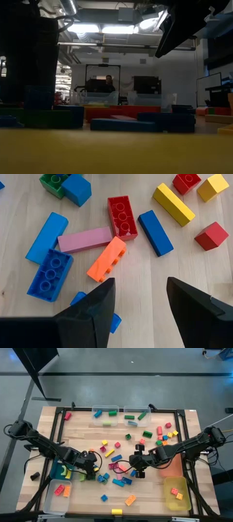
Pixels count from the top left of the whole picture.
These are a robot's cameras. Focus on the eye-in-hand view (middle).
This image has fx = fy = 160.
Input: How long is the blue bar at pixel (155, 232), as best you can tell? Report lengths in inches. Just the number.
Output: 2.8
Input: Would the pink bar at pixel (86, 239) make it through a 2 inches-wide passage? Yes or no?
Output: Yes.
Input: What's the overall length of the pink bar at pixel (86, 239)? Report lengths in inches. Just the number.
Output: 3.0
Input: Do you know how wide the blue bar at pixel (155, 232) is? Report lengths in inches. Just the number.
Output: 1.1
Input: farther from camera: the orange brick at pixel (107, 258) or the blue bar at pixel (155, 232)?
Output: blue bar
